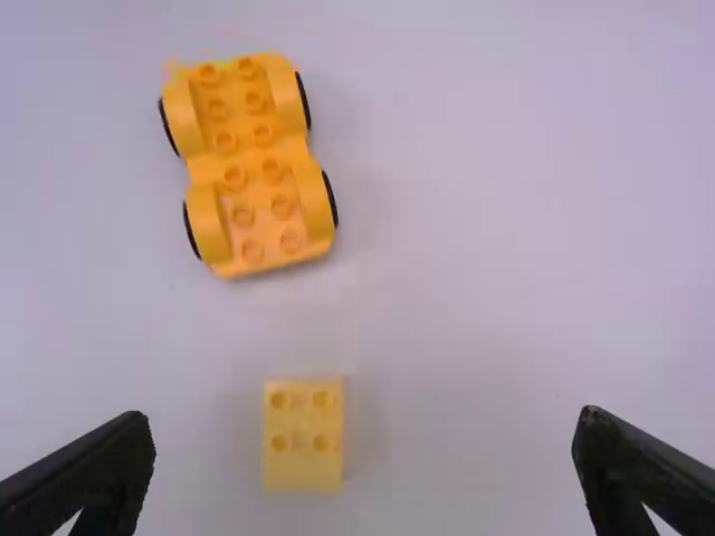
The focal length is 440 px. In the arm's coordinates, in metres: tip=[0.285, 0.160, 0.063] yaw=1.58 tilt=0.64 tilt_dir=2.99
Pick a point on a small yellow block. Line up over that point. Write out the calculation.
Small yellow block: pixel (303, 437)
Where the gripper would land: (339, 398)
Offset right in the image: about -0.013 m
Offset up in the image: about -0.014 m
Image right, in the arm's axes = (cos(yaw), sin(yaw)) = (cos(1.58), sin(1.58)) = (-0.009, 1.000)
Image up, in the arm's axes = (-sin(yaw), cos(yaw)) = (-1.000, -0.009)
Move = offset right * image right + offset up * image up = -0.013 * (-0.009, 1.000) + (-0.014) * (-1.000, -0.009) = (0.014, -0.013) m
Goal = tip + move = (0.285, 0.160) + (0.014, -0.013) = (0.299, 0.147) m
Distance to move = sqrt(0.014^2 + (-0.013)^2) = 0.019 m
Lined up before the move (within 0.02 m)? 0.019 < 0.02, so yes
